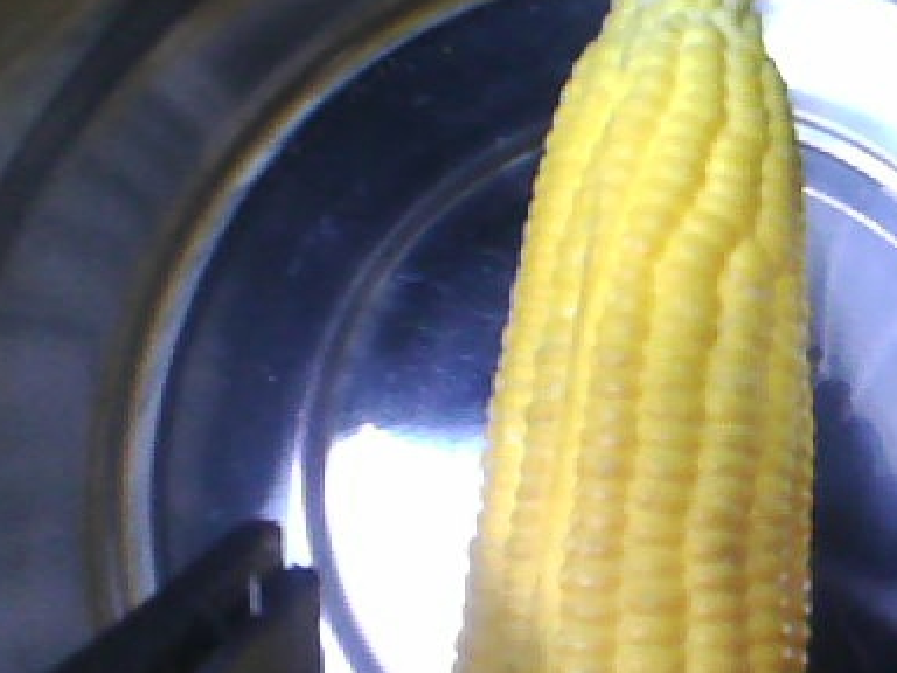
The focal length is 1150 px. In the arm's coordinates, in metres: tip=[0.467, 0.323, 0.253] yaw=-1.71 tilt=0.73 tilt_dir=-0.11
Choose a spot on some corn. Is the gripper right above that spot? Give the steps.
Corn: pixel (648, 473)
Where the gripper would land: (651, 621)
Offset right in the picture ≈ -0.001 m
Offset up in the picture ≈ 0.019 m
Picture right, in the arm's axes = (cos(yaw), sin(yaw)) = (cos(-1.71), sin(-1.71)) = (-0.139, -0.990)
Picture up, in the arm's axes = (-sin(yaw), cos(yaw)) = (0.990, -0.139)
Move = offset right × picture right + offset up × picture up = -0.001 × (-0.139, -0.990) + 0.019 × (0.990, -0.139) = (0.019, -0.002) m
Target = tip + move = (0.467, 0.323) + (0.019, -0.002) = (0.486, 0.321) m
Length of the move = √(0.019² + (-0.002)²) = 0.019 m
Lined up (within 0.02 m)? 0.019 < 0.02, so yes
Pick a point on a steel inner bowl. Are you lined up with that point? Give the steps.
Steel inner bowl: pixel (113, 216)
Where the gripper would land: (651, 621)
Offset right in the picture ≈ -0.084 m
Offset up in the picture ≈ 0.064 m
Picture right, in the arm's axes = (cos(yaw), sin(yaw)) = (cos(-1.71), sin(-1.71)) = (-0.139, -0.990)
Picture up, in the arm's axes = (-sin(yaw), cos(yaw)) = (0.990, -0.139)
Move = offset right × picture right + offset up × picture up = -0.084 × (-0.139, -0.990) + 0.064 × (0.990, -0.139) = (0.075, 0.074) m
Target = tip + move = (0.467, 0.323) + (0.075, 0.074) = (0.542, 0.397) m
Length of the move = √(0.075² + 0.074²) = 0.105 m
Lined up (within 0.02 m)? 0.105 ≥ 0.02, so no
